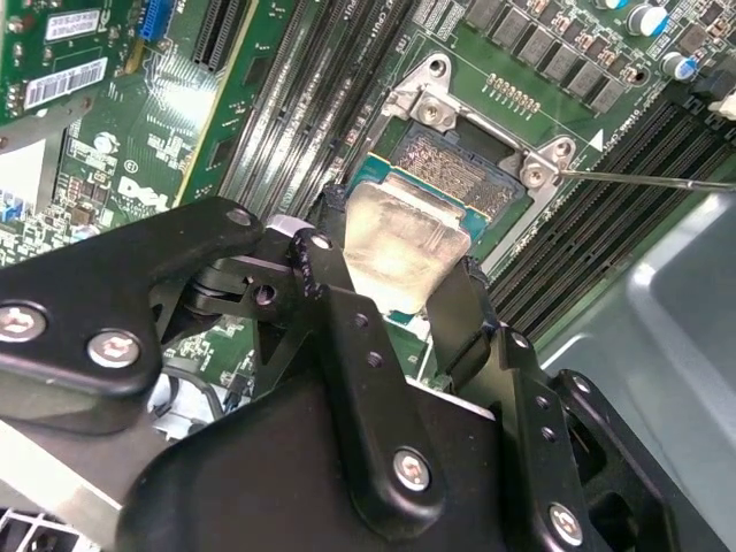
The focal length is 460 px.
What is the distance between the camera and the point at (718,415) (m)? 0.144 meters.
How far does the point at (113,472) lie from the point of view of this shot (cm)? 5.5 centimeters.
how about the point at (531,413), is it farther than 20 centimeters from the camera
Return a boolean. False
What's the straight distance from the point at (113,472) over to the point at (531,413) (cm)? 7.2 centimeters.
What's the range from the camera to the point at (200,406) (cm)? 27.5 centimeters.
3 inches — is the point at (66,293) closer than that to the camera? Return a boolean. True
